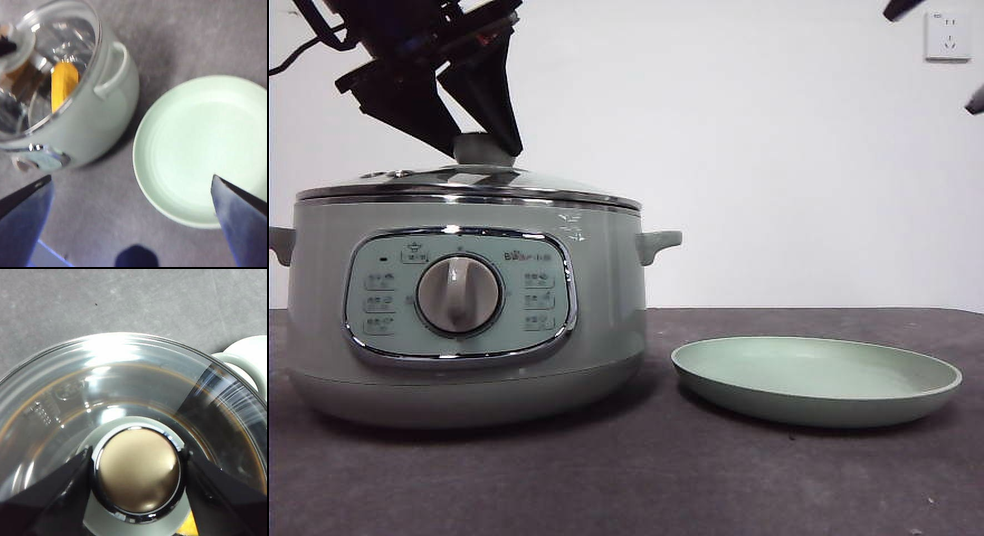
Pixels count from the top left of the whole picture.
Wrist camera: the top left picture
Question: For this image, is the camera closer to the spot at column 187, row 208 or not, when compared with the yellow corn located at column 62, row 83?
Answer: Yep

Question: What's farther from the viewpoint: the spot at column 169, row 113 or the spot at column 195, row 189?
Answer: The spot at column 169, row 113 is further away.

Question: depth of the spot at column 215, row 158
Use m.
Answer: Roughly 0.331 m.

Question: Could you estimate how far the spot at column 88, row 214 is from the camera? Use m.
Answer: The depth is 0.389 m.

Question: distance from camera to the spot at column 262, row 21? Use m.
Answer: 0.388 m from the camera.

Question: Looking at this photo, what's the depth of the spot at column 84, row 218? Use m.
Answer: 0.389 m or so.

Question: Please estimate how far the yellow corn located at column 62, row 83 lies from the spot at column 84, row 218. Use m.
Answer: About 0.214 m, straight-line.

